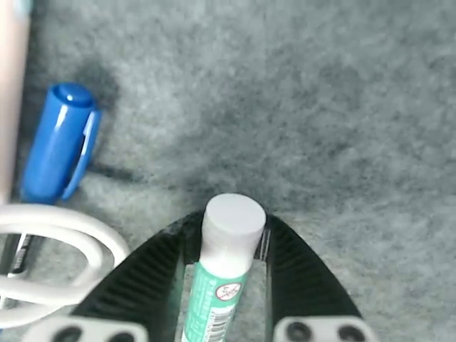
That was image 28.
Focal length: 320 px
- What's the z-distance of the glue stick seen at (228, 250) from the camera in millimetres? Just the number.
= 110
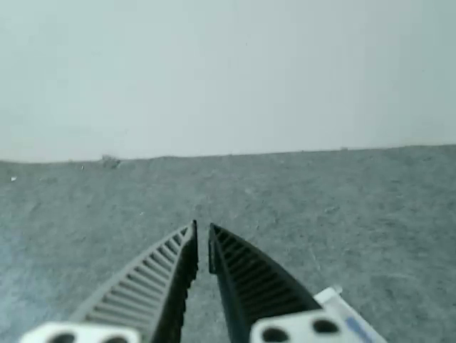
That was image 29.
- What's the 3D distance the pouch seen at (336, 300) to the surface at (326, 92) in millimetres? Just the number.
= 320
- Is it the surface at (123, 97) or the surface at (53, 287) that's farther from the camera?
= surface at (123, 97)
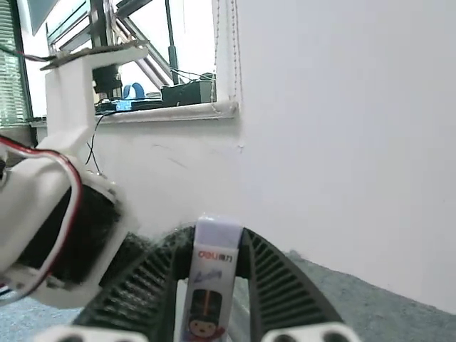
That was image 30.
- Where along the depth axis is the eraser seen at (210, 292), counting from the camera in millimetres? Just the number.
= 119
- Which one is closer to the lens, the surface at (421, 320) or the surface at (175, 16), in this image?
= surface at (421, 320)
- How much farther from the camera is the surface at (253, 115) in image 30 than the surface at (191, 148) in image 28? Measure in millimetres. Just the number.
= 523
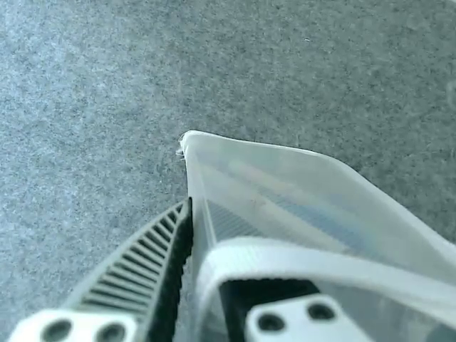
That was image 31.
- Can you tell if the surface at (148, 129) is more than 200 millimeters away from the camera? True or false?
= True
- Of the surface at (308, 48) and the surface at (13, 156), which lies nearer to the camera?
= surface at (13, 156)
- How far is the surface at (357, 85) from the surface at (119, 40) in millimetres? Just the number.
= 252
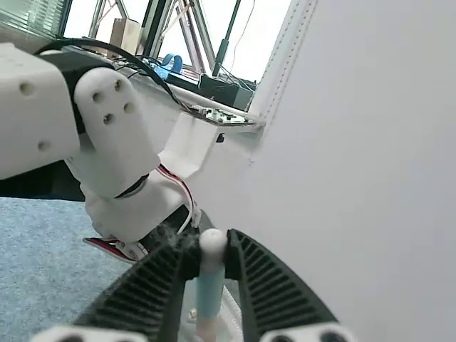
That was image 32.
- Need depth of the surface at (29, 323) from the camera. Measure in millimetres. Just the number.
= 358
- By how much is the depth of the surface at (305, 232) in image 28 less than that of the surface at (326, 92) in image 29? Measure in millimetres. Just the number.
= 383
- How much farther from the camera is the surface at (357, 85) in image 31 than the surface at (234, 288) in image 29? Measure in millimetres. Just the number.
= 248
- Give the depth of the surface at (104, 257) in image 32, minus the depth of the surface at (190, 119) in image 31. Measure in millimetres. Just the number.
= 211
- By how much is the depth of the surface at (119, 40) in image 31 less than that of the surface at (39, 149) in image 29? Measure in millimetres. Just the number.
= 229
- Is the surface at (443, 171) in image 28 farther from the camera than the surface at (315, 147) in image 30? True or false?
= False
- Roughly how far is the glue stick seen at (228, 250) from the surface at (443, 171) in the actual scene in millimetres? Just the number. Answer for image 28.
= 84
